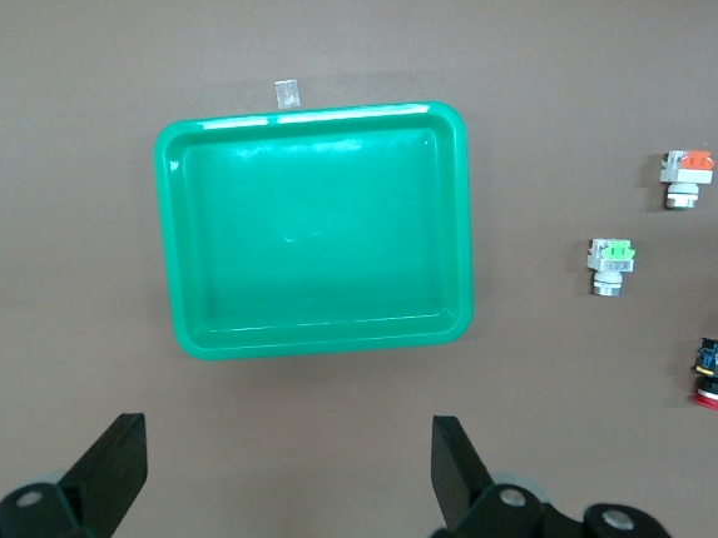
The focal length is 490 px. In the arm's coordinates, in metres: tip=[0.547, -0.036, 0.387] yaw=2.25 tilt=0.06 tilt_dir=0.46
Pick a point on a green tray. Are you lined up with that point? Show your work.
Green tray: at (315, 225)
Spot straight below the gripper: (316, 246)
Error right in the picture ≈ -0.002 m
Error up in the picture ≈ 0.023 m
Picture right, in the arm's axes = (cos(yaw), sin(yaw)) = (cos(2.25), sin(2.25)) = (-0.628, 0.778)
Picture up, in the arm's axes = (-sin(yaw), cos(yaw)) = (-0.778, -0.628)
Move = error right × picture right + error up × picture up = -0.002 × (-0.628, 0.778) + 0.023 × (-0.778, -0.628) = (-0.017, -0.016) m
New position = tip + move = (0.547, -0.036) + (-0.017, -0.016) = (0.530, -0.052) m
Distance to move = √((-0.017)² + (-0.016)²) = 0.023 m
Lined up (within 0.02 m)? 0.023 ≥ 0.02, so no
